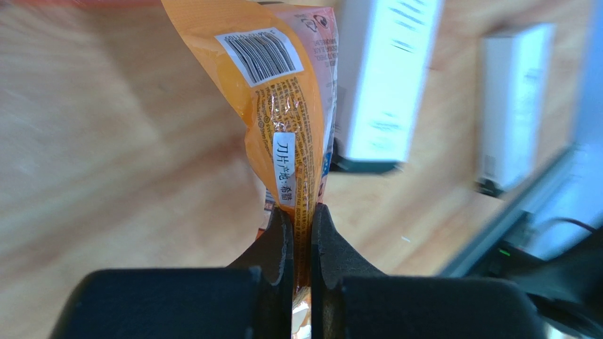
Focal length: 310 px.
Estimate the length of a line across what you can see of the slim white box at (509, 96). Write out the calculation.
Physical size ≈ 17.8 cm
Edges: (495, 196), (520, 26)
Size in pixels = sqrt((520 - 495)^2 + (196 - 26)^2) = 172 px
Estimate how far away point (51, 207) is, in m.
0.138
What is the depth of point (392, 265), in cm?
31.8
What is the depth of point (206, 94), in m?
0.163
